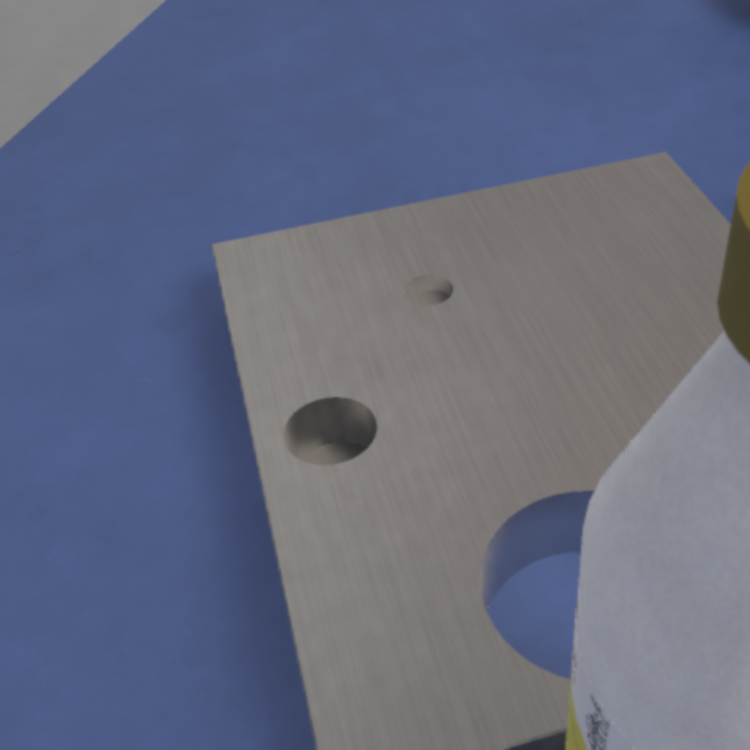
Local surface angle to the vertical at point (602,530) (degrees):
22
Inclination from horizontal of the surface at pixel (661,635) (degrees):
68
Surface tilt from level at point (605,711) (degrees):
89
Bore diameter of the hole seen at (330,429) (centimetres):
3
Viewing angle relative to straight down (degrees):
47
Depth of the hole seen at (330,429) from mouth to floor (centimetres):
2
